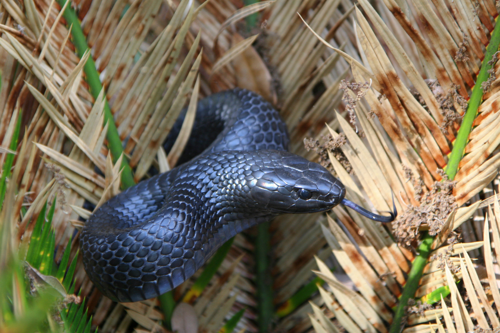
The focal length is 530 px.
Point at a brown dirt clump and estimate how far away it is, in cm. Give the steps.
Position in the image: (427, 212)
Edges: (397, 240), (456, 183)
Apparent span = sqrt((456 - 397)**2 + (240 - 183)**2) = 82 px
Actual span ~ 3.7 cm
Distance = focal length * actual span / apparent span = 530 * 3.7 / 82 = 23.9 cm
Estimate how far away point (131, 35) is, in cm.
29.3
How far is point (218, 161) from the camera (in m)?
0.293
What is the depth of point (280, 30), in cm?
32.4
